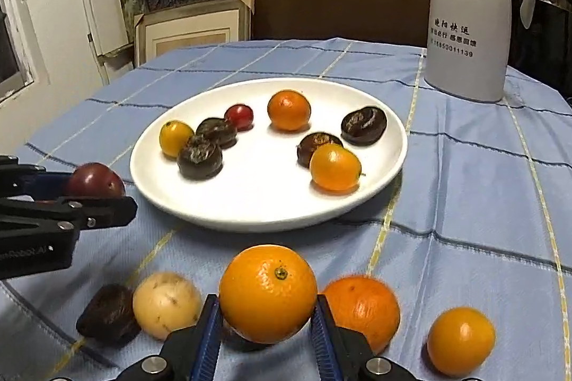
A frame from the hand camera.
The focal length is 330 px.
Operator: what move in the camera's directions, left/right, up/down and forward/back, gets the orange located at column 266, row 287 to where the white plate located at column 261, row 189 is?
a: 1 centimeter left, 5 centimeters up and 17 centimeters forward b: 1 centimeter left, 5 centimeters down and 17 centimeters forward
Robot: a
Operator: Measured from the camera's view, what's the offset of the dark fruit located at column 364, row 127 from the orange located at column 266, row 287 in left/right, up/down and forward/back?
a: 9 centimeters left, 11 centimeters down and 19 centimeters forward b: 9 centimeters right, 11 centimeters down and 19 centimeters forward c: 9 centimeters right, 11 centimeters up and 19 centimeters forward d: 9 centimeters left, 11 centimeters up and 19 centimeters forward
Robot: c
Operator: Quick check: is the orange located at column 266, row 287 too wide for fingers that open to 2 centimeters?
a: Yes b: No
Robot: a
